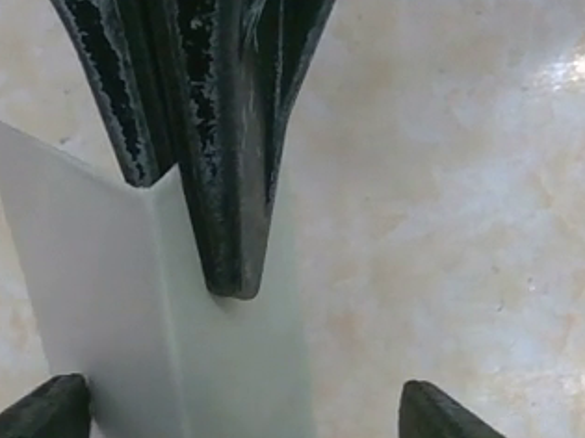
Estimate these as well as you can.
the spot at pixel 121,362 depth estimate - 12 cm
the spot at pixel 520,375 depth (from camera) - 38 cm
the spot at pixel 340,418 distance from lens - 39 cm
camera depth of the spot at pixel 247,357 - 13 cm
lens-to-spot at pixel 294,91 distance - 12 cm
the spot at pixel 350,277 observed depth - 39 cm
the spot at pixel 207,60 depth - 9 cm
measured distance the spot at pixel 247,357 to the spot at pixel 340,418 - 27 cm
